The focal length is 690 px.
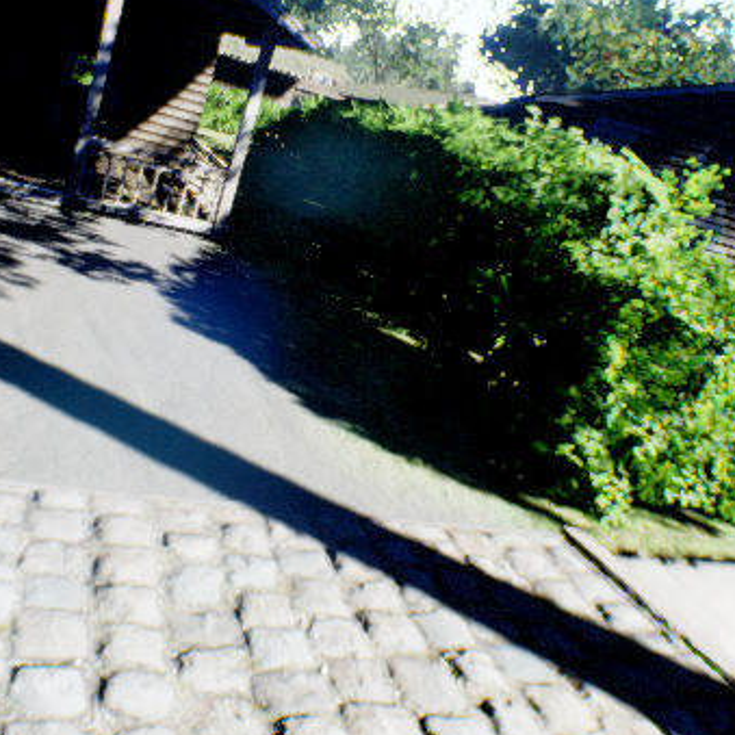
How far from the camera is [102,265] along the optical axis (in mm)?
8257

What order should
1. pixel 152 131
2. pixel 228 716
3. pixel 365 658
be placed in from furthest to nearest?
pixel 152 131
pixel 365 658
pixel 228 716

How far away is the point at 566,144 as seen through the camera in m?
6.00

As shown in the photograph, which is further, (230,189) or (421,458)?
(230,189)

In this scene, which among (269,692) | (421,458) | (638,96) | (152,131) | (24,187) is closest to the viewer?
(269,692)

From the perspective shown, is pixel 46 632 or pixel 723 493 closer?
pixel 46 632

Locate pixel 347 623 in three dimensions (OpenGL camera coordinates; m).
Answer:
(-0.14, -1.32, -4.03)

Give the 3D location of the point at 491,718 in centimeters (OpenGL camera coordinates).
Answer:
(55, -162, -379)

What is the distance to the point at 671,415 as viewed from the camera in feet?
21.2

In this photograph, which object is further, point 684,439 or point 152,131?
point 152,131

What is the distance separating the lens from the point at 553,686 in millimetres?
4200

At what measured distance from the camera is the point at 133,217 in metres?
10.9

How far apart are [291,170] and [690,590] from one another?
24126 mm

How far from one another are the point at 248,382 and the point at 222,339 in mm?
1000

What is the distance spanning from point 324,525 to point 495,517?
5.27 ft

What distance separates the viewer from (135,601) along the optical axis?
3.57 metres

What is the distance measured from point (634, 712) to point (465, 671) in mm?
929

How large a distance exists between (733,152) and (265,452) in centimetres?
1782

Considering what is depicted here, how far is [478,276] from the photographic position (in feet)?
20.3

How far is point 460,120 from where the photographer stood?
7.61 meters

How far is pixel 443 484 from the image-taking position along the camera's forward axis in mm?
6036

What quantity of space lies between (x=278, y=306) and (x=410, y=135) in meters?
3.09

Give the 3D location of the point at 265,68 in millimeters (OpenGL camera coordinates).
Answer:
(-1652, 4907, -10588)
